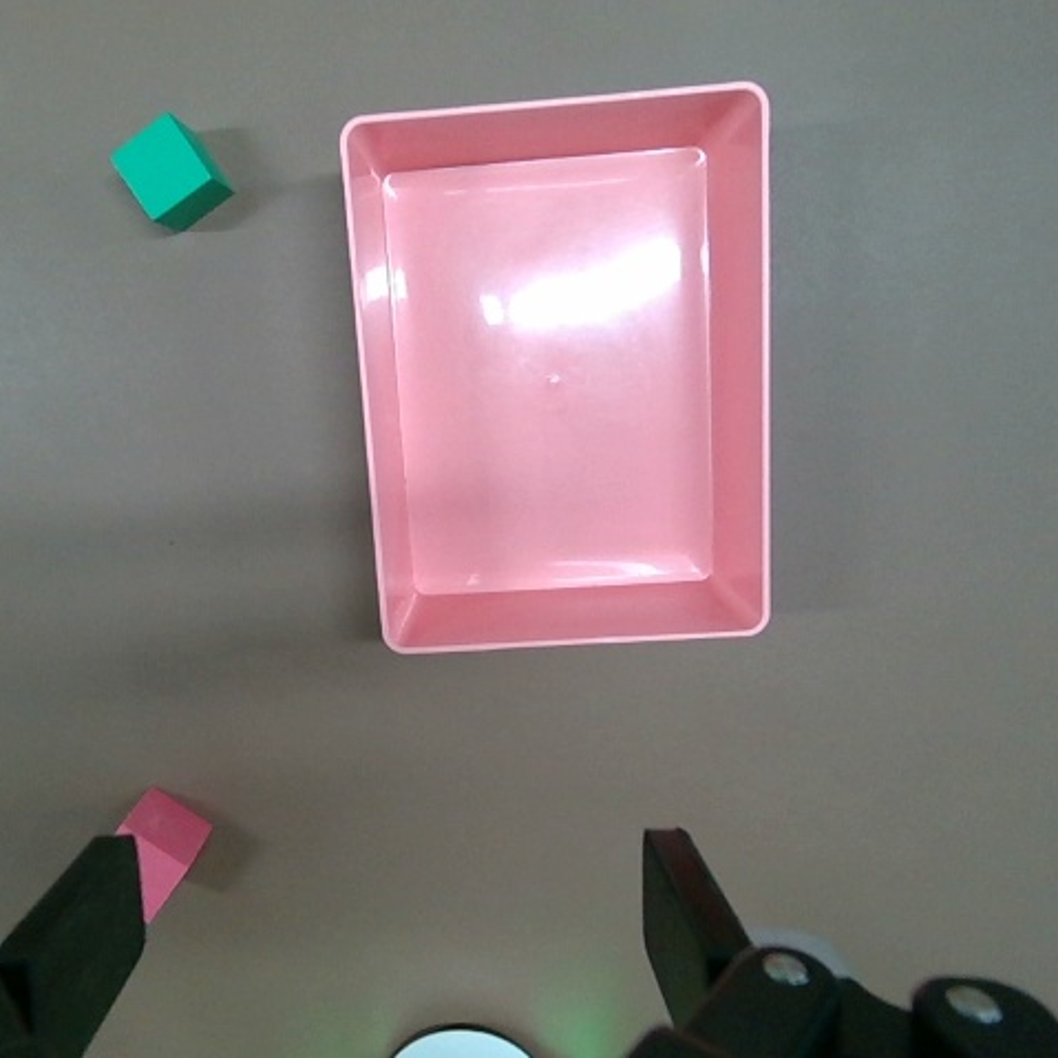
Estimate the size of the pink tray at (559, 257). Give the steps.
Physical size ≈ 32.3 cm
Edge pixels: (553, 102), (582, 641)
Size in pixels = √((582 − 553)² + (641 − 102)²) = 540 px
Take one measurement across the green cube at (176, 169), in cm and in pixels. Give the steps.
Physical size ≈ 5.3 cm
Edge pixels: (138, 199), (205, 148)
Size in pixels = √((205 − 138)² + (199 − 148)²) = 84 px
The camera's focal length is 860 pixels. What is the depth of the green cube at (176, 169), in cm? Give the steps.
Depth = focal length × physical size ÷ size in pixels = 860 × 5.3 ÷ 84 = 54.3 cm
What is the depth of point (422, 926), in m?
0.700
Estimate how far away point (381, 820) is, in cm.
68.2
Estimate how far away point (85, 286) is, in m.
0.607
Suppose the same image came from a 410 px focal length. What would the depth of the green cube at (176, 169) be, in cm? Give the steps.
Depth = focal length × physical size ÷ size in pixels = 410 × 5.3 ÷ 84 = 25.9 cm
